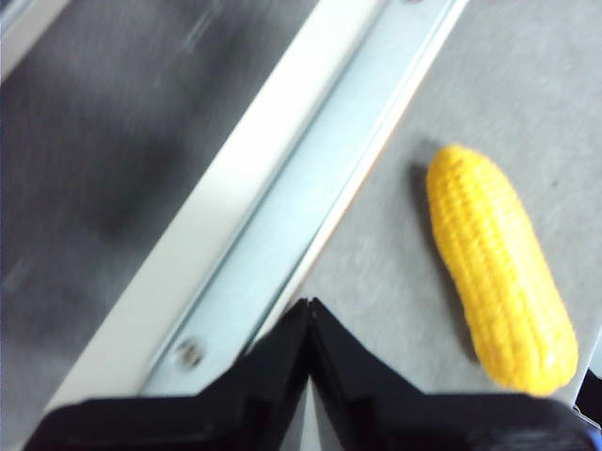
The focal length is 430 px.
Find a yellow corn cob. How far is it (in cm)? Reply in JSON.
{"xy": [499, 283], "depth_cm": 21.1}
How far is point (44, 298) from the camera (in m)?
0.193
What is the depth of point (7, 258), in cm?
19.1
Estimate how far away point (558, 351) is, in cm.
20.2
